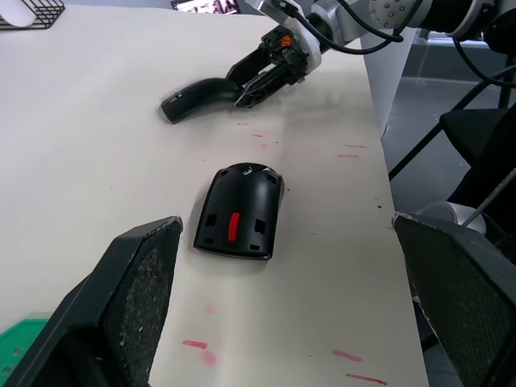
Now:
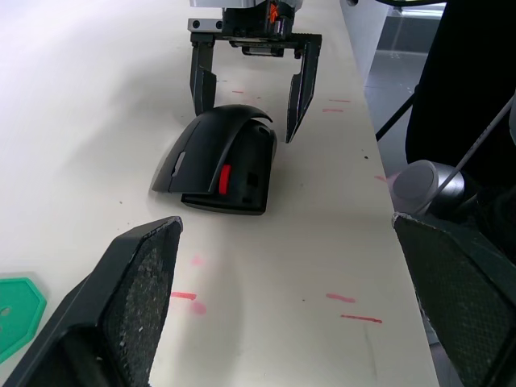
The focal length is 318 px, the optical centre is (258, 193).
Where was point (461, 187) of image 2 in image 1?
[483, 231]
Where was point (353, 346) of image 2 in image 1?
out of view
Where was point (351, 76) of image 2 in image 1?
[368, 119]
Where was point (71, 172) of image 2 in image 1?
[98, 215]
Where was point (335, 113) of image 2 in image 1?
[350, 158]
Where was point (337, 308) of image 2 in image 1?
[342, 366]
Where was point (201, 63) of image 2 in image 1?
moved
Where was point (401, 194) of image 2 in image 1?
hidden
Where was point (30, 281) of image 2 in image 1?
hidden
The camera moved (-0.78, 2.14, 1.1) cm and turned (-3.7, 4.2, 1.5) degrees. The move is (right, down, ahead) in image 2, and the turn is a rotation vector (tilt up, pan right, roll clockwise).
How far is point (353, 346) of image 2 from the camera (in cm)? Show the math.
In image 1: out of view, so can't triangulate
Depth ≈ 16.8 cm
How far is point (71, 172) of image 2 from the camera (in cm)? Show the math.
In image 1: (98, 215)
Lens distortion: small
Corrected for the turn = (98, 215) rotated by (3.7, -4.2, -1.5) degrees = (69, 200)
Shift in y = 200 − 172 = 28 px
Pixels from centre = 200 − 193 = 7 px
Depth = (focal length × move down − pixels from centre × move ahead) ÷ shift = (318 × 2.14 − 7 × 1.1) ÷ 28 = (680.52 − 7.7) ÷ 28 = 672.82 ÷ 28 = 24.0 cm
